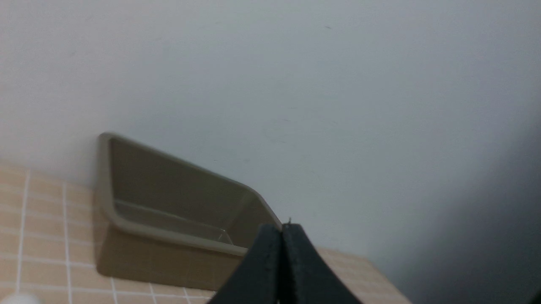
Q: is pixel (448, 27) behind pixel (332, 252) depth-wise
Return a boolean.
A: False
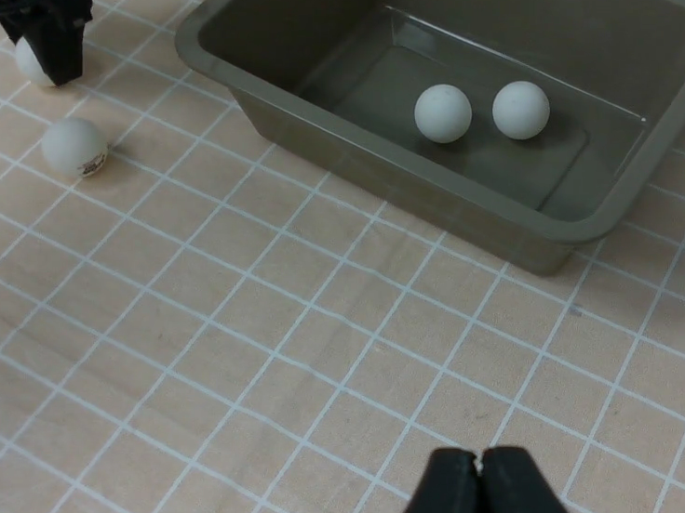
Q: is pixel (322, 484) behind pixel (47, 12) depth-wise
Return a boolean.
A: False
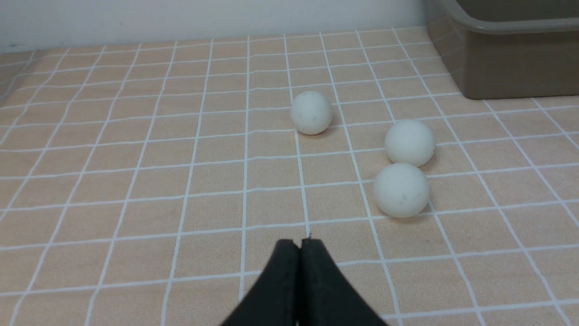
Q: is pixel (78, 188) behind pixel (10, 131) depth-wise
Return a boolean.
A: False
